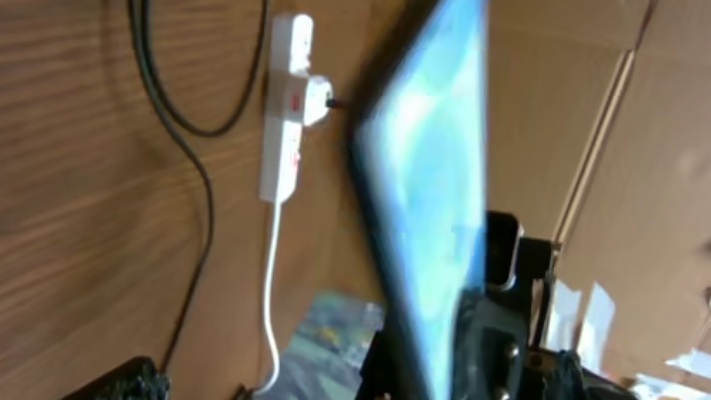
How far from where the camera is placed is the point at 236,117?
0.44 meters

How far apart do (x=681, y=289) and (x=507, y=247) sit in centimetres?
81.0

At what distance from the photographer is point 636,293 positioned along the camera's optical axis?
0.87 meters

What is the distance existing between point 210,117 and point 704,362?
1.02 m

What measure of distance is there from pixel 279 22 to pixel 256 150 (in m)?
0.13

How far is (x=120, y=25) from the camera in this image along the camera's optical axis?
10.97 inches

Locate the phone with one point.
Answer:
(439, 202)

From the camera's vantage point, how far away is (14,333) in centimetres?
25.3

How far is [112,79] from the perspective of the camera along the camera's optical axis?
0.924 feet

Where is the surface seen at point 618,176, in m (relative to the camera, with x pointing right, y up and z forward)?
(0.468, 0.042, 0.817)

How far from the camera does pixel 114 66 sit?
28.2 cm

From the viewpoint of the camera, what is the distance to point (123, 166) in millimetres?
308

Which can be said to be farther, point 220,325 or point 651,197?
point 651,197

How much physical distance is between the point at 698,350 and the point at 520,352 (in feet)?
3.07

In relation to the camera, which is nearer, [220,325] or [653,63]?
[220,325]

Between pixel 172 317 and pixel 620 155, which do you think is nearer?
pixel 172 317

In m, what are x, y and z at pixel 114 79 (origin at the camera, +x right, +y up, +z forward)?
(-0.146, 0.073, 0.284)

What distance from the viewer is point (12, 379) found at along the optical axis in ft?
0.85
